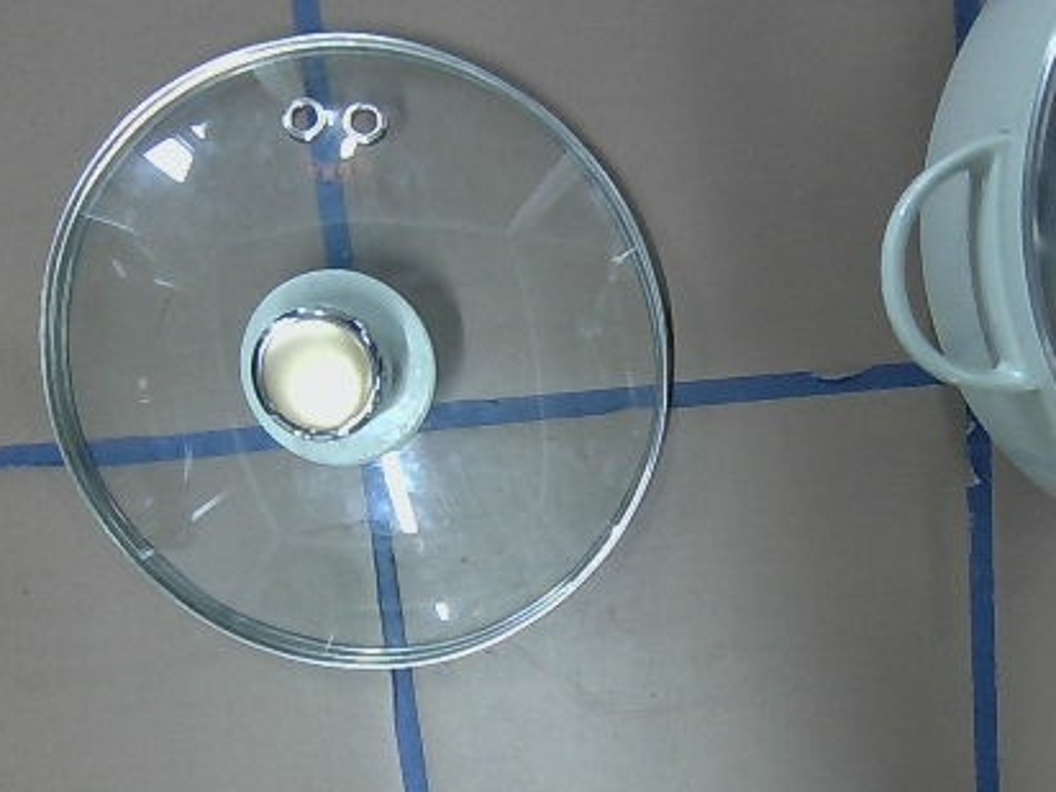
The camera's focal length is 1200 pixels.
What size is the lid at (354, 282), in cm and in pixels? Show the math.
True size ≈ 23.7 cm
Edge pixels: (354, 37), (354, 665)
Apparent size = 665 - 37 = 628 px
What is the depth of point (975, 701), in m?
0.494
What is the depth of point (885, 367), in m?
0.462
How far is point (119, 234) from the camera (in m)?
0.447
